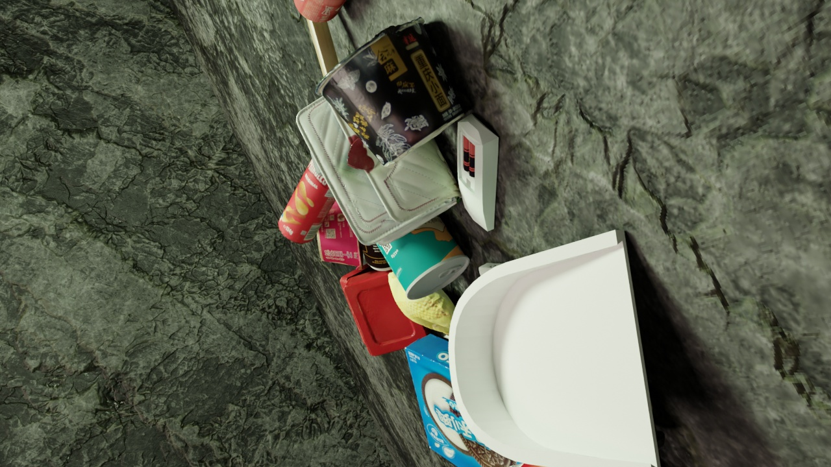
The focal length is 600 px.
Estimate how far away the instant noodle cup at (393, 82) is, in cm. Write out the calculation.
Edge pixels: (318, 95), (422, 20)
Actual span across the line of sight ~ 13.7 cm
Apparent span = sqrt((422 - 318)**2 + (95 - 20)**2) = 128 px
Distance from the camera = focal length * actual span / apparent span = 600 * 13.7 / 128 = 64.2 cm
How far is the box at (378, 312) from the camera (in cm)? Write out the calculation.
Edge pixels: (354, 270), (401, 349)
Actual span across the line of sight ~ 17.6 cm
Apparent span = sqrt((401 - 354)**2 + (349 - 270)**2) = 92 px
Distance from the camera = focal length * actual span / apparent span = 600 * 17.6 / 92 = 114.8 cm
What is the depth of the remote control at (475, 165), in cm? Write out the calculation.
Edge pixels: (477, 119), (477, 224)
Actual span across the line of sight ~ 11.6 cm
Apparent span = 224 - 119 = 105 px
Distance from the camera = focal length * actual span / apparent span = 600 * 11.6 / 105 = 66.3 cm
